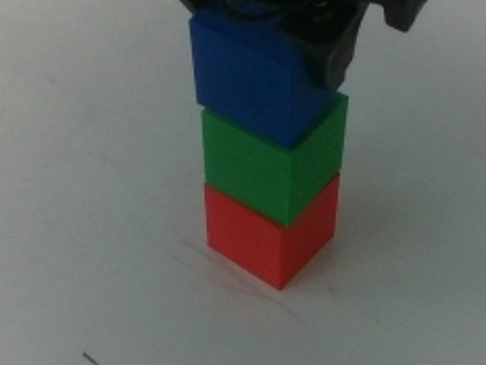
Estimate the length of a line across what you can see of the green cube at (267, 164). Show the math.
Physical size ≈ 6.4 cm
Endpoints: (208, 172), (340, 156)
Size in pixels = √((340 - 208)² + (172 - 156)²) = 133 px
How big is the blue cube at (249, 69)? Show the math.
Physical size ≈ 6.6 cm
Endpoints: (192, 38), (326, 111)
Size in pixels = √((326 - 192)² + (111 - 38)²) = 153 px
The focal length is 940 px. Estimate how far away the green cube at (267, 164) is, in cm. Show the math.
Depth = focal length × physical size / size in pixels = 940 × 6.4 / 133 = 45.2 cm
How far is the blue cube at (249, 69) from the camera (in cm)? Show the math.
Depth = focal length × physical size / size in pixels = 940 × 6.6 / 153 = 40.5 cm
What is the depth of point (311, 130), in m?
0.42
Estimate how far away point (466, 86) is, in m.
0.62
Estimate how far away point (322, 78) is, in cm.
38.0
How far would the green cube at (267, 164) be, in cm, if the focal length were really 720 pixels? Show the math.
Depth = focal length × physical size / size in pixels = 720 × 6.4 / 133 = 34.6 cm
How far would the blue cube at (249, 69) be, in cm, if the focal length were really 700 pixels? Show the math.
Depth = focal length × physical size / size in pixels = 700 × 6.6 / 153 = 30.2 cm
